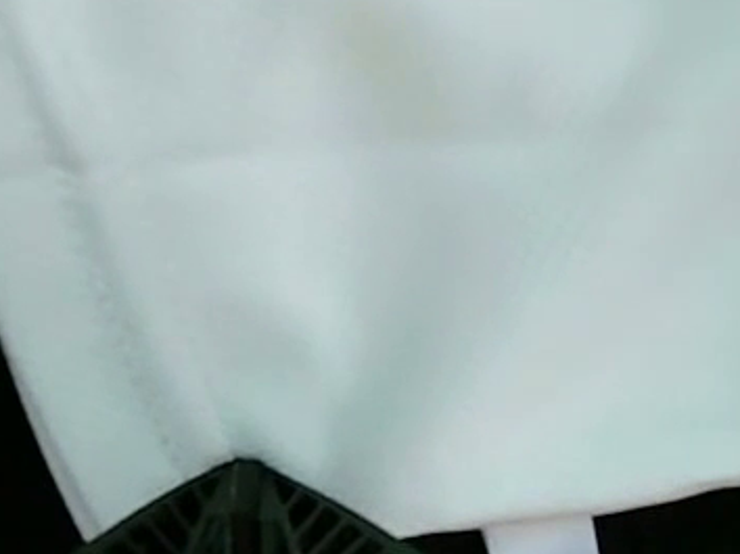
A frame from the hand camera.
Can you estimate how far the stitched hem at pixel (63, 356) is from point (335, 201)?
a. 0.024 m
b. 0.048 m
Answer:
b
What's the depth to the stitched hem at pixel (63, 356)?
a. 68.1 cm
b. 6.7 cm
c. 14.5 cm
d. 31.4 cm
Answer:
c
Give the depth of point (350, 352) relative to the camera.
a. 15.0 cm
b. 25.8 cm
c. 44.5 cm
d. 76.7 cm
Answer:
a
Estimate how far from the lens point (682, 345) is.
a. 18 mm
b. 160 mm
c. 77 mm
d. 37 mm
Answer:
b
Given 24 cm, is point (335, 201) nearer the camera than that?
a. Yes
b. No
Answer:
a
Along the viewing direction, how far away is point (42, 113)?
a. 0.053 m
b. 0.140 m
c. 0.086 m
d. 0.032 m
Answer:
b
